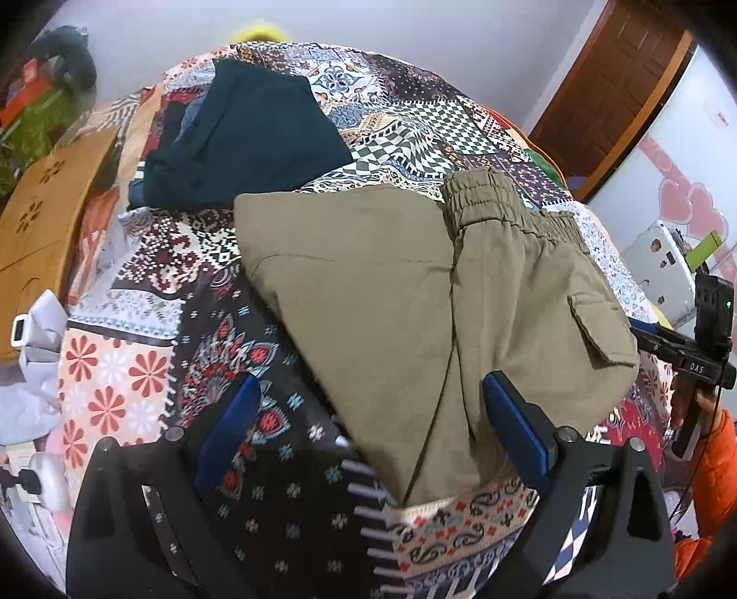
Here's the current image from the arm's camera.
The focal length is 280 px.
Of the spot at 467,124 and the spot at 490,231, the camera is farther from the spot at 467,124.
For the spot at 546,387 versus the spot at 591,197, the deeper object is the spot at 591,197.
From the viewpoint of this photo, the spot at 550,378 is 11.1 centimeters away.
Between the spot at 240,173 and the spot at 159,296, the one lying at greater depth is the spot at 240,173.
